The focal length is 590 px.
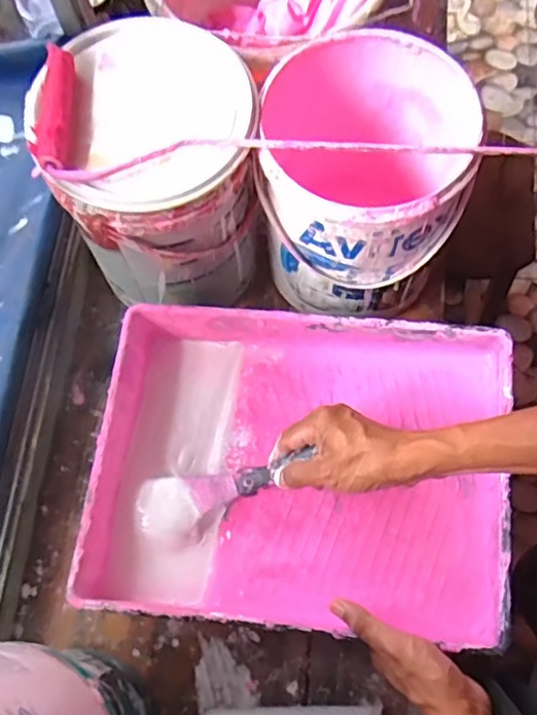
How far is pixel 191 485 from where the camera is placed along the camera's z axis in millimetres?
529

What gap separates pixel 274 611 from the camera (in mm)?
481

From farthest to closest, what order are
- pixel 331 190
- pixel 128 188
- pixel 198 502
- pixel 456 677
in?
1. pixel 331 190
2. pixel 198 502
3. pixel 128 188
4. pixel 456 677

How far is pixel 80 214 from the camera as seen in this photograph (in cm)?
49.7

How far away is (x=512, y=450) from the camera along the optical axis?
0.386 metres

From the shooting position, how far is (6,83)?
722 millimetres

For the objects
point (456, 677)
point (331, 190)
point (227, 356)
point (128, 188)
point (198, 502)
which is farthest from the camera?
point (331, 190)

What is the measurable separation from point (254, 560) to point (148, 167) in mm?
331

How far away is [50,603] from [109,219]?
358 millimetres

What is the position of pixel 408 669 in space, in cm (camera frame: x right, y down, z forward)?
(10.0, 22.2, 39.4)

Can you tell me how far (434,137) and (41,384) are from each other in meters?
0.445

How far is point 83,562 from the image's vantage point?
1.581ft

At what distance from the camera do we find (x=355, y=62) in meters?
0.565

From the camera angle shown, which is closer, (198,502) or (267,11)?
(198,502)

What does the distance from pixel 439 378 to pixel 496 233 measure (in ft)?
1.957

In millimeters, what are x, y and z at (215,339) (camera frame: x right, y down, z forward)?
(-53, -16, 608)

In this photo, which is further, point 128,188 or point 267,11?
point 267,11

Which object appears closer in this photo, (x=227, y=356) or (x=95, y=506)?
(x=95, y=506)

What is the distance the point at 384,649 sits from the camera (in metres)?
0.405

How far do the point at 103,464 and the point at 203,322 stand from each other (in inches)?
6.44

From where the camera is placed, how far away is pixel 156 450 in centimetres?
56.8

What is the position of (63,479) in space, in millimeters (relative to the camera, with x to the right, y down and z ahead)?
(-210, 126, 600)

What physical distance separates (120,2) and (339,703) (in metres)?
0.814
